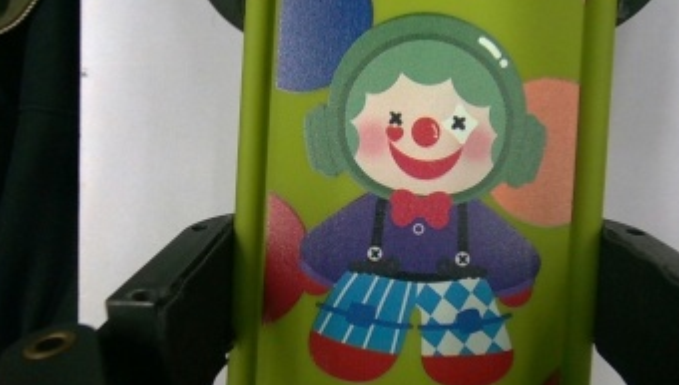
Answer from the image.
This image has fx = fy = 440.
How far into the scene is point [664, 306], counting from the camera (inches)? about 2.4 inches
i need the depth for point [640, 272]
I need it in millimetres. about 65 millimetres
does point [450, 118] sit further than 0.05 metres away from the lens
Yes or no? yes
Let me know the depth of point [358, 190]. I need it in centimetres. about 7.7 centimetres
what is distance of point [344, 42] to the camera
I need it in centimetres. about 7.7 centimetres
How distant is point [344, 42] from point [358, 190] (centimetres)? about 2.6 centimetres
